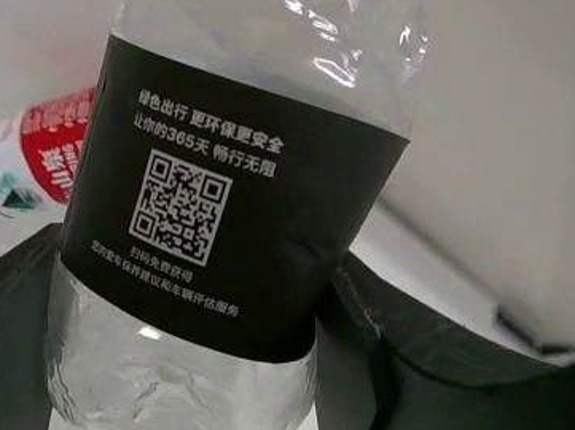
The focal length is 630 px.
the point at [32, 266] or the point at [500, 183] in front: the point at [32, 266]
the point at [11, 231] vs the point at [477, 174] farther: the point at [477, 174]
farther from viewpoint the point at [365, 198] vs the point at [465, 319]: the point at [465, 319]
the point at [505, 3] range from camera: 56 centimeters
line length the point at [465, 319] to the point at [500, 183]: 24 centimeters
